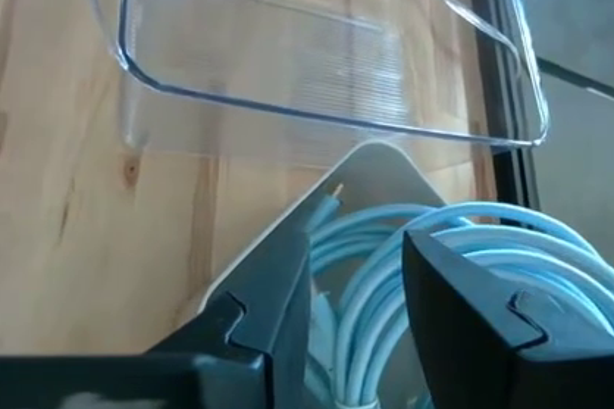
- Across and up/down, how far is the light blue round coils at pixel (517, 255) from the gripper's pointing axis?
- Right by 7.2 cm and down by 4.7 cm.
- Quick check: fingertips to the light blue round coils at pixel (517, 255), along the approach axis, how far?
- Approximately 8.3 cm.
